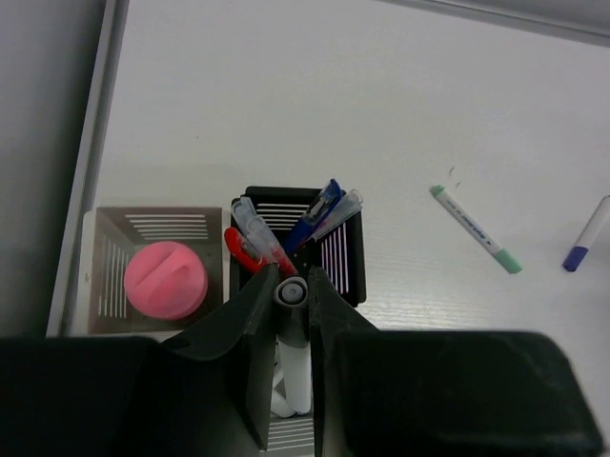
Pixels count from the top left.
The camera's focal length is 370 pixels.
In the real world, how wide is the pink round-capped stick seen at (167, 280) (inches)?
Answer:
About 1.6 inches.
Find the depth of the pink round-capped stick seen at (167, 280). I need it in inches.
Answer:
About 7.5 inches.
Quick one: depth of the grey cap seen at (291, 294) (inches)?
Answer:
About 4.9 inches.
